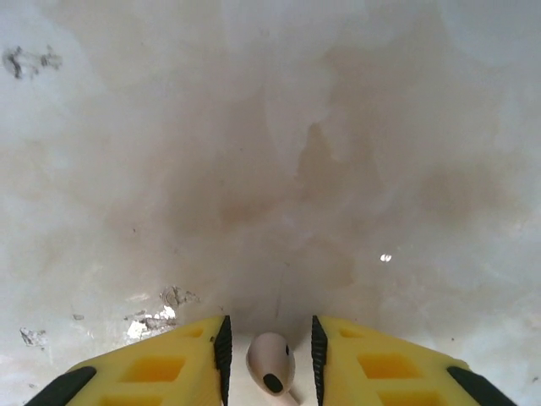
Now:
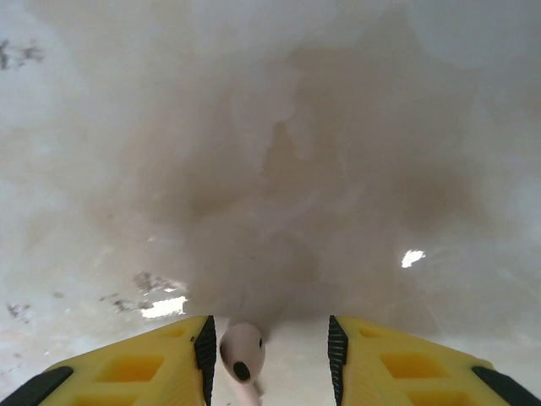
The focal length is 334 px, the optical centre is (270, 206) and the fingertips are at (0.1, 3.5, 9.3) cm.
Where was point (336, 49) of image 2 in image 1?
[370, 49]
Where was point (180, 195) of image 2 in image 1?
[210, 203]
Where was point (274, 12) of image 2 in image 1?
[307, 12]
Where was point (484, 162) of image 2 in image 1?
[514, 157]
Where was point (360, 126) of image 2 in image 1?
[395, 126]
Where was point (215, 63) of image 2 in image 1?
[246, 65]
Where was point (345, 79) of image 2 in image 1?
[379, 80]
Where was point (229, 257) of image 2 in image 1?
[263, 266]
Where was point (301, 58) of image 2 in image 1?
[335, 59]
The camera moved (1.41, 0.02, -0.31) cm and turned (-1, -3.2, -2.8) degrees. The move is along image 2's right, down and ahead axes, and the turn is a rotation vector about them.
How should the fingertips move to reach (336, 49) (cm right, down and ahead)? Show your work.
In image 1: (370, 49)
Lens distortion: small
Corrected for the turn = (370, 49) rotated by (1, 3.2, 2.8) degrees = (400, 44)
Disparity in x = 400 - 336 = 64 px
Pixels from centre = 400 - 270 = 130 px
Depth = (focal length * move right - pixels from centre * move ahead) / disparity = (334 * 1.41 - 130 * (-0.31)) / 64 = (470.94 - (-40.3)) / 64 = 511.24 / 64 = 8.0 cm
Right of the camera = (x - centre x) * depth / focal length = (336 - 270) * 8.0 / 334 = 1.6 cm
Down from the camera = (y - centre y) * depth / focal length = (49 - 206) * 8.0 / 334 = -3.8 cm
From the fingertips = (right, down, depth) - fingertips = (1.6, -3.8, 8.0) - (0.1, 3.5, 9.3) = (1.5, -7.3, -1.3) cm
Between the fingers? no
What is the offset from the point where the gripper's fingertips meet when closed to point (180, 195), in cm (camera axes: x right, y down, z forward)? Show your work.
In image 1: (210, 203)
Lens distortion: small
Corrected for the turn = (210, 203) rotated by (1, 3.2, 2.8) degrees = (229, 195)
Disparity in x = 229 - 180 = 49 px
Pixels from centre = 229 - 270 = -41 px
Depth = (focal length * move right - pixels from centre * move ahead) / disparity = (334 * 1.41 - (-41) * (-0.31)) / 49 = (470.94 - 12.71) / 49 = 458.23 / 49 = 9.4 cm
Right of the camera = (x - centre x) * depth / focal length = (180 - 270) * 9.4 / 334 = -2.5 cm
Down from the camera = (y - centre y) * depth / focal length = (195 - 206) * 9.4 / 334 = -0.3 cm
From the fingertips = (right, down, depth) - fingertips = (-2.5, -0.3, 9.4) - (0.1, 3.5, 9.3) = (-2.6, -3.8, 0.1) cm
Between the fingers? no
